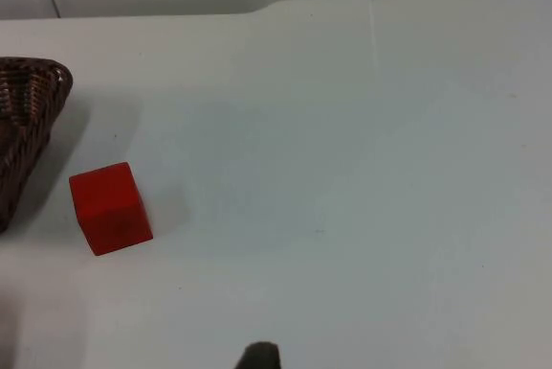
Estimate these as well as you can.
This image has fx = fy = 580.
the red cube est. width: 4.9 centimeters.
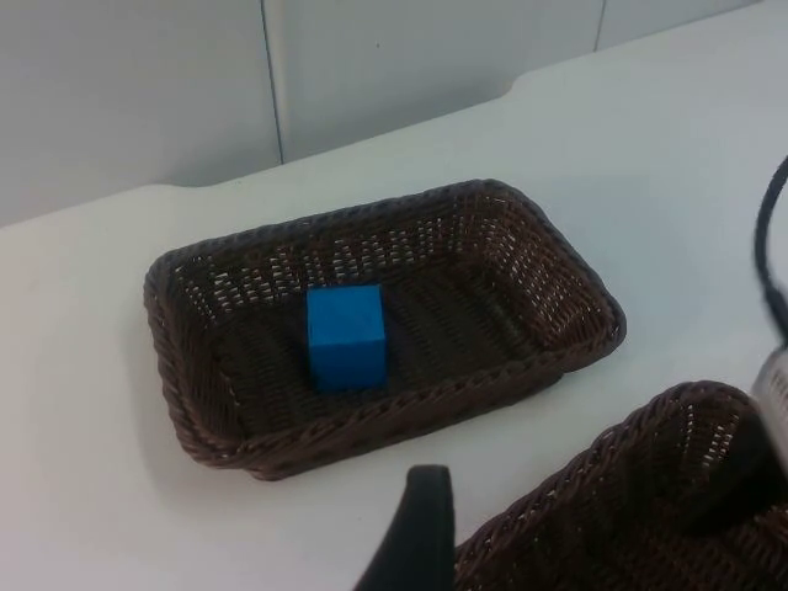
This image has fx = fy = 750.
the blue cube est. width: 5.0 centimeters.
